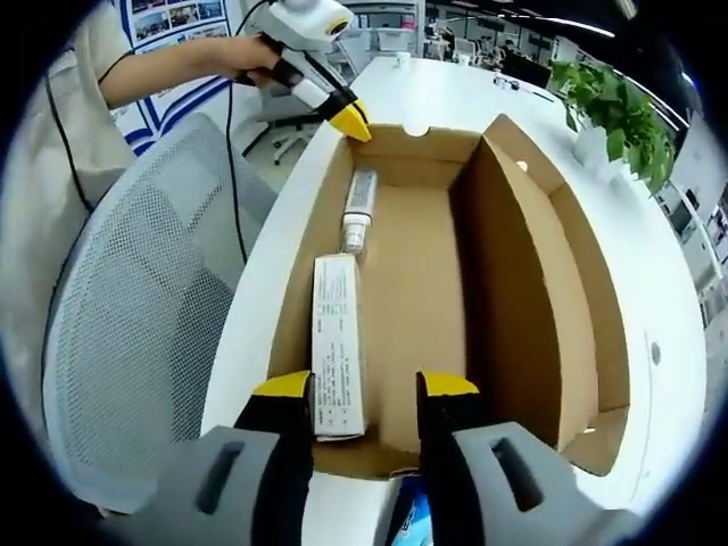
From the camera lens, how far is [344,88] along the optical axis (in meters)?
0.207

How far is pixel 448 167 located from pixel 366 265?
15.4 cm

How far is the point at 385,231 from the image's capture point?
254mm

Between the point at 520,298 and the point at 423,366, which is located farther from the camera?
the point at 423,366

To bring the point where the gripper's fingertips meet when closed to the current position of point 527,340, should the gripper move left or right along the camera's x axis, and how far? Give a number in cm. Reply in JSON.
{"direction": "right", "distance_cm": 9.4}

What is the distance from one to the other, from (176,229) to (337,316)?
219 millimetres

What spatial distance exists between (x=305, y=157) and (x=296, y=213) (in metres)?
0.134

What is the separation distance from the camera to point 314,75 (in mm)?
170

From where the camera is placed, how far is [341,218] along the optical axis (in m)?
0.234

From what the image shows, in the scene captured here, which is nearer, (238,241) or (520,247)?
(520,247)

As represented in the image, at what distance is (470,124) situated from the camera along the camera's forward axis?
41.8 cm

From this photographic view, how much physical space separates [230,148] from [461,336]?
32.1 centimetres

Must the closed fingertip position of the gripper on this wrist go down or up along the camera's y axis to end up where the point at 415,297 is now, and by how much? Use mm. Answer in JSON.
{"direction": "up", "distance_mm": 29}

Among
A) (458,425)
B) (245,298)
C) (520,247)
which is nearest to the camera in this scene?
(458,425)

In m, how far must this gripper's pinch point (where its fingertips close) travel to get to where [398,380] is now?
0.060

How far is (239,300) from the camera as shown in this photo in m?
0.222

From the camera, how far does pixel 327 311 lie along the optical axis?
14.5 cm

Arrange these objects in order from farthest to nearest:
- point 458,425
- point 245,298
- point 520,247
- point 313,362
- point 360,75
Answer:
1. point 360,75
2. point 245,298
3. point 520,247
4. point 313,362
5. point 458,425

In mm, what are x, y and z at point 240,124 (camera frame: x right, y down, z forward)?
(-1070, -1234, 1584)

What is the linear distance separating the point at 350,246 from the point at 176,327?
218 millimetres

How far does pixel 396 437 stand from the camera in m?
0.150

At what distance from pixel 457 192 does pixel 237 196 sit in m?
0.281

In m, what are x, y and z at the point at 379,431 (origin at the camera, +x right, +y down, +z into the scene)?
(0.011, 0.125, 0.153)

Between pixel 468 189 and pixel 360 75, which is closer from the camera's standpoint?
pixel 468 189

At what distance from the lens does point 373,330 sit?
0.198m

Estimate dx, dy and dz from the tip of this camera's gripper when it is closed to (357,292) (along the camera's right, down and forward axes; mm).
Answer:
(-17, -38, 37)

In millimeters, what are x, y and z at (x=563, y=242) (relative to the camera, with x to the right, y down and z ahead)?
(229, -29, 206)
